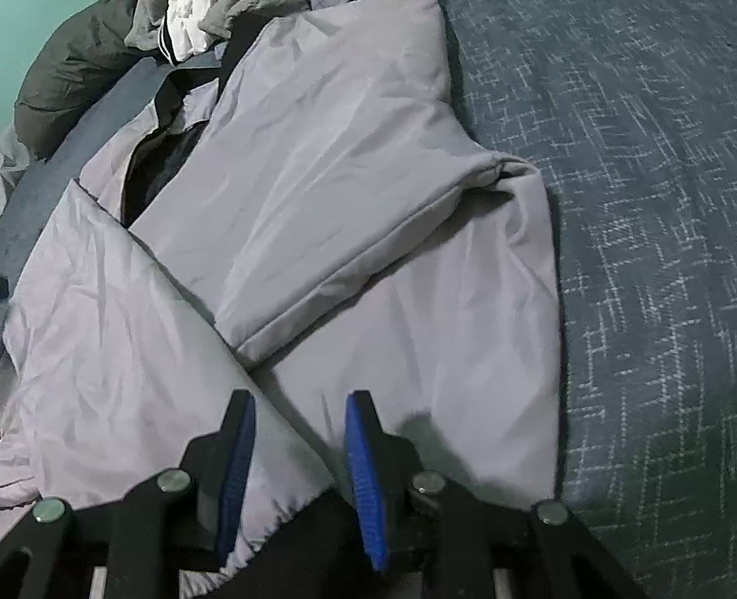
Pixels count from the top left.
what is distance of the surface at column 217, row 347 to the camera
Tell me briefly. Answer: Around 17.5 centimeters.
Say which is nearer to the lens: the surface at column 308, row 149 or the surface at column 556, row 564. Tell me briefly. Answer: The surface at column 556, row 564, I think.
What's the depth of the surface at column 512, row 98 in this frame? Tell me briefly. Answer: Approximately 19.4 centimeters.
